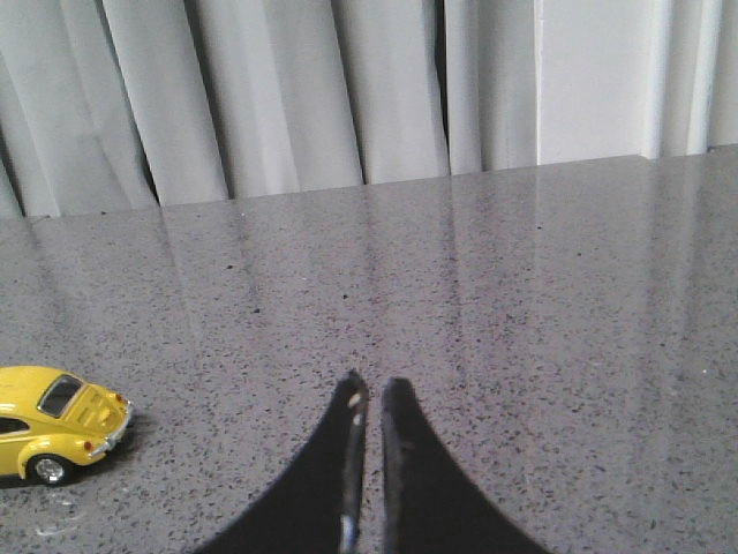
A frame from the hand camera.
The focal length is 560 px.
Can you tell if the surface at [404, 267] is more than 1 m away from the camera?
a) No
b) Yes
a) No
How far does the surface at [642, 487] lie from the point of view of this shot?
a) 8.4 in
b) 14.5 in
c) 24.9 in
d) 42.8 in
a) 8.4 in
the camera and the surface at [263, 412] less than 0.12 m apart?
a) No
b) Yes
a) No
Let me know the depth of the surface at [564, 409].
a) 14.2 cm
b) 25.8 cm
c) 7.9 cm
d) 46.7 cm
b) 25.8 cm
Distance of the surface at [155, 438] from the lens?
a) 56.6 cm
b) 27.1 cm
b) 27.1 cm
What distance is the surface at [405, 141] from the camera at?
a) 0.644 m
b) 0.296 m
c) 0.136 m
a) 0.644 m
